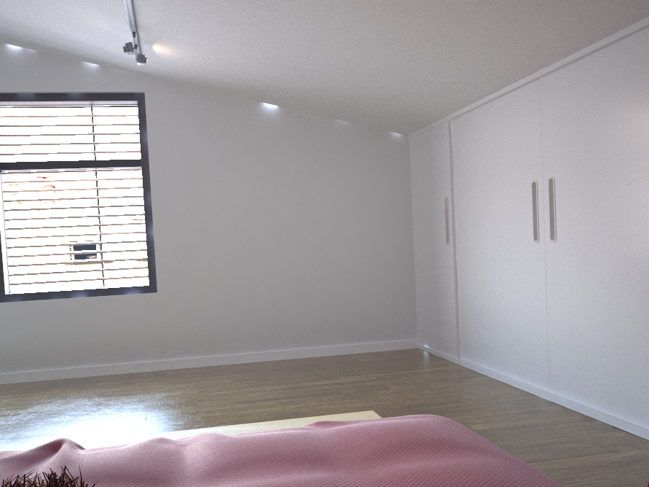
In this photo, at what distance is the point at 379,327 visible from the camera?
5311 millimetres

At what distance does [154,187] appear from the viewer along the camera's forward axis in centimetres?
492

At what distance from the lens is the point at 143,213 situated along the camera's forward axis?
5.06 meters

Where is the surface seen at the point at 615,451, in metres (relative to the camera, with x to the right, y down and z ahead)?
(1.19, 0.85, 2.64)

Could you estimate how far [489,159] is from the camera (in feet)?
13.5

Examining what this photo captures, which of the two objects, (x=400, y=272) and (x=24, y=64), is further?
(x=400, y=272)

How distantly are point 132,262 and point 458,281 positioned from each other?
98.5 inches

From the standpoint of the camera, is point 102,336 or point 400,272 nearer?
point 102,336

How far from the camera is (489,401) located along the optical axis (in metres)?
3.53

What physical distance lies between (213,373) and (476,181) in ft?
7.53

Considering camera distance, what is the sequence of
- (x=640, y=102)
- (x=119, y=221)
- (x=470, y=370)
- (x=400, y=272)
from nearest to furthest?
(x=640, y=102) < (x=470, y=370) < (x=119, y=221) < (x=400, y=272)

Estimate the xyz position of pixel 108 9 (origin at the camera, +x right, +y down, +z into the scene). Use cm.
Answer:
(-121, -131, 364)

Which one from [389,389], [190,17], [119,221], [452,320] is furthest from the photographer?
[119,221]

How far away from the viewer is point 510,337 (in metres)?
3.93

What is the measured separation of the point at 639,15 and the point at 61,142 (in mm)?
3975

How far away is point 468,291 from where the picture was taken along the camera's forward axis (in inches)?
176

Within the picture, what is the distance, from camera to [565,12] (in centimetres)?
278

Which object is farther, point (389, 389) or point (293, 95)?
point (293, 95)

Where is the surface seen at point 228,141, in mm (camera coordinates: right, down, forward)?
(-749, -788, 5048)

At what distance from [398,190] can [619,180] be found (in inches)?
99.4

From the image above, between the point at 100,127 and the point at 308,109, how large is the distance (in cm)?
162

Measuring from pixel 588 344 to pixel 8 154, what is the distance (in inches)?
166

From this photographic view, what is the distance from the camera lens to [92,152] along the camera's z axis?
4.99 meters
